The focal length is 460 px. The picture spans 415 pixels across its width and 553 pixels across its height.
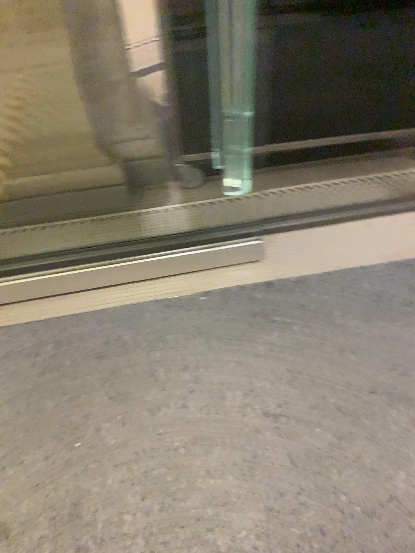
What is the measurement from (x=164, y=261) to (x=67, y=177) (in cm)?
67

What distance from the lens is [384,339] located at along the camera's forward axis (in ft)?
5.15

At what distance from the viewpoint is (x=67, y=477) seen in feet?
4.27

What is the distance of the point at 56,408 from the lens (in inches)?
57.2

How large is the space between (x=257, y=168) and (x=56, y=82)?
1030 millimetres

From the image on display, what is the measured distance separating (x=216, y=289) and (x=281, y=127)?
0.84 meters

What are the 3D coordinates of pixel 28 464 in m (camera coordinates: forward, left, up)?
(1.34, 0.52, -0.57)

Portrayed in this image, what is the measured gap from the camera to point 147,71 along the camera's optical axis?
6.63 feet

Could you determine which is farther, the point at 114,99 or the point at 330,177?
the point at 330,177

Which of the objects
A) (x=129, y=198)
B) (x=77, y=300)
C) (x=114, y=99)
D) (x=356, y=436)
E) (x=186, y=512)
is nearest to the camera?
(x=186, y=512)

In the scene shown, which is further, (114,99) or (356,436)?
(114,99)

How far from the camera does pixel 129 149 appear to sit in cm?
212

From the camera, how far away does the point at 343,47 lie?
1838mm

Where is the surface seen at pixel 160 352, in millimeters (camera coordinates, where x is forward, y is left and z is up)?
(1583, 161, -282)

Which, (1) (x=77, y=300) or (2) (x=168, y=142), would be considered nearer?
(1) (x=77, y=300)

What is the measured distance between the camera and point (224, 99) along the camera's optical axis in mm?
1973

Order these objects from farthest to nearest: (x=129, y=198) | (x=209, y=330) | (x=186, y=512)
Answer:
(x=129, y=198) → (x=209, y=330) → (x=186, y=512)

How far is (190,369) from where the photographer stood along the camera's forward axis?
1.53 meters

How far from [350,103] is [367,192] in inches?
16.7

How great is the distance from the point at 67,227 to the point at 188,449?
1.22m

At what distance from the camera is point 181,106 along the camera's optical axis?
2152 mm

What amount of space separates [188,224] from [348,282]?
29.9 inches

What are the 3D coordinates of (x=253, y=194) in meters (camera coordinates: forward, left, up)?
(2.23, -0.23, 0.37)
